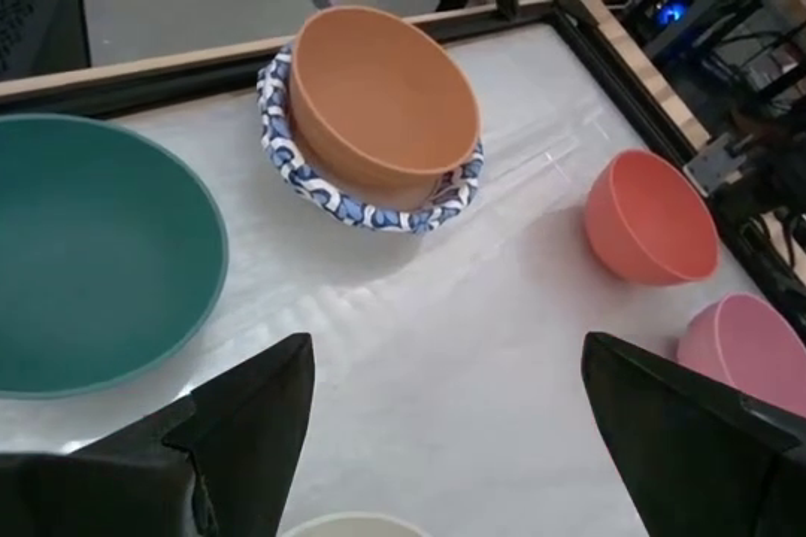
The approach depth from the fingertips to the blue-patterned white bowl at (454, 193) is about 11.3 in.
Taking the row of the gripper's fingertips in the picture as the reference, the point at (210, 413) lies below it.
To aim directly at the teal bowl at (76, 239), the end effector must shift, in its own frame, down.
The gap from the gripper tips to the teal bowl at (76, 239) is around 11.2 in.
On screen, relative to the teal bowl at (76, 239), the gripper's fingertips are lower.
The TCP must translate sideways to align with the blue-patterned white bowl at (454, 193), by 1.1 in right.
